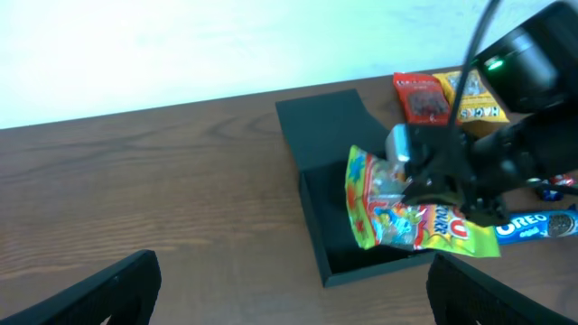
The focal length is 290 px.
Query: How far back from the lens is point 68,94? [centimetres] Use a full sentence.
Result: In camera coordinates, point 68,94 has a depth of 65.0cm.
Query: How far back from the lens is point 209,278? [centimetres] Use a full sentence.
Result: In camera coordinates, point 209,278 has a depth of 47.9cm.
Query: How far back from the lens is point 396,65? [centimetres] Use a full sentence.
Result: In camera coordinates, point 396,65 has a depth of 74.5cm.
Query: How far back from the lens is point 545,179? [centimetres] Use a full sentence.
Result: In camera coordinates, point 545,179 has a depth of 24.7cm.
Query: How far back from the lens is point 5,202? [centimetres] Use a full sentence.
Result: In camera coordinates, point 5,202 has a depth of 56.0cm.
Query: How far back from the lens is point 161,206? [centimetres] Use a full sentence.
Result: In camera coordinates, point 161,206 has a depth of 55.1cm.
